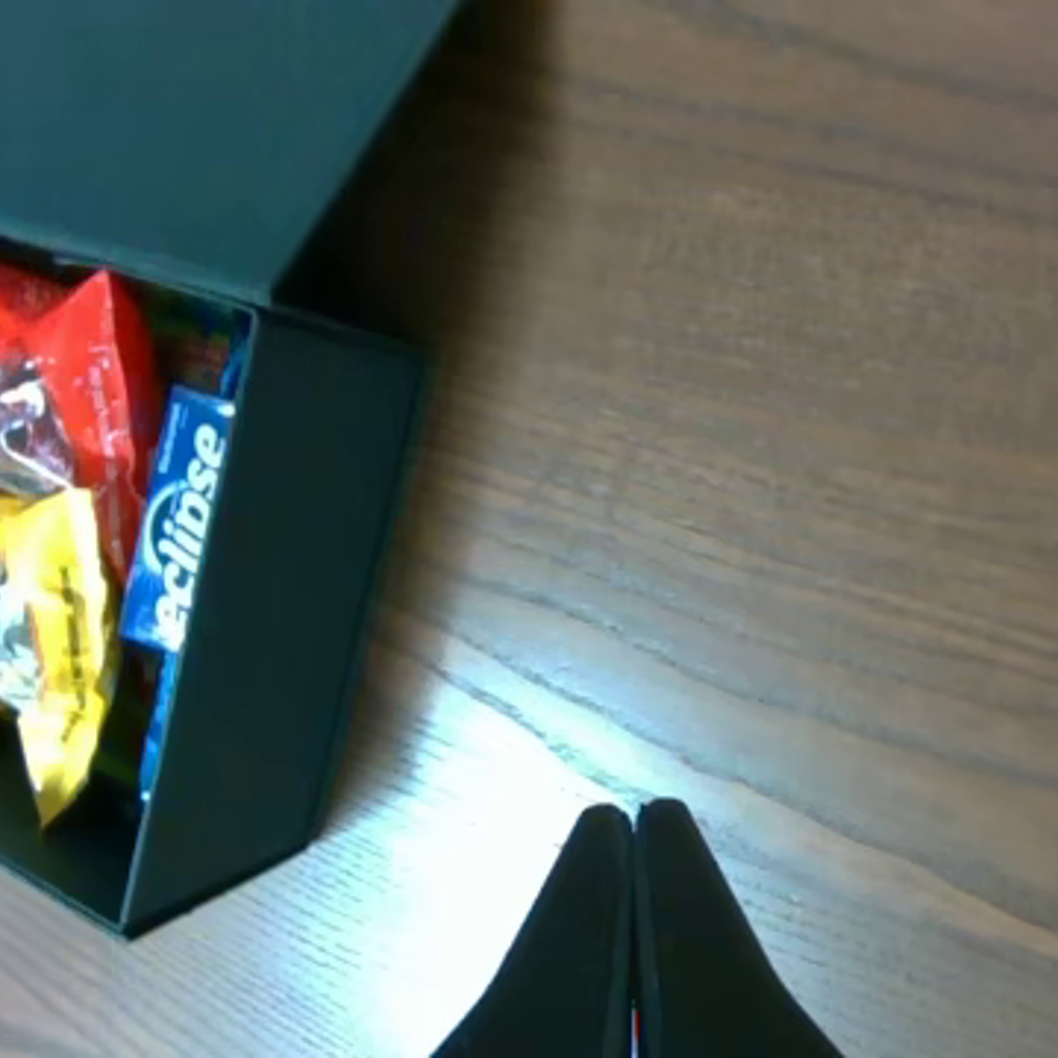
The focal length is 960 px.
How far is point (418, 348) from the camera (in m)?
0.309
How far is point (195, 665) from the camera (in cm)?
25.7
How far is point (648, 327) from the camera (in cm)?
29.0
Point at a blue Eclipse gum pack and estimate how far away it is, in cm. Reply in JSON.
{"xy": [195, 439], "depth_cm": 27.2}
